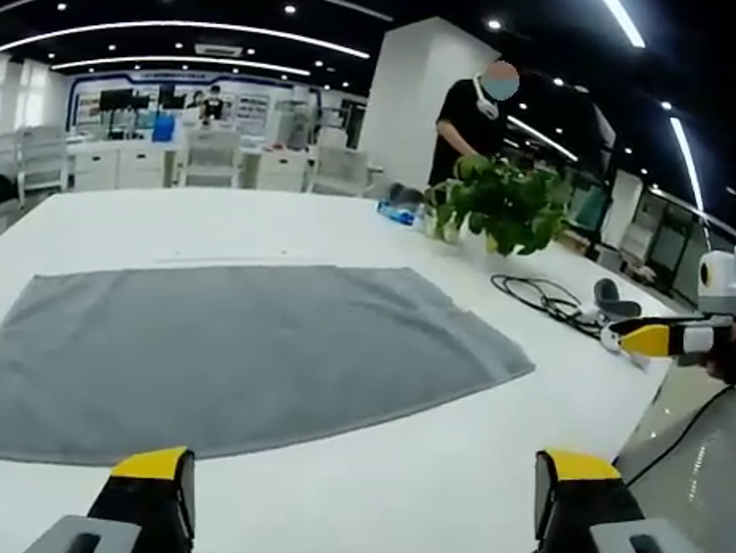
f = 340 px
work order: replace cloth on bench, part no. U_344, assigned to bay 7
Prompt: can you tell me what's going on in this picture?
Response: a gray cloth is spread out on a white table in an office-like room, with a gripper's two yellow-tipped jaws in front and a person in black standing behind a leafy green plant.

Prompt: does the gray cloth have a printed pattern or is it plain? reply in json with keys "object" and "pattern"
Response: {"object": "gray cloth", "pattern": "plain"}

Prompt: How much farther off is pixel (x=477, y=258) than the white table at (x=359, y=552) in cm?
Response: 74.0 cm, approximately.

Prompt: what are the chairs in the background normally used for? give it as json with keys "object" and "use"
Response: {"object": "chair", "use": "sitting on"}

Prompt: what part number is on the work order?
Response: the part number is U_344.

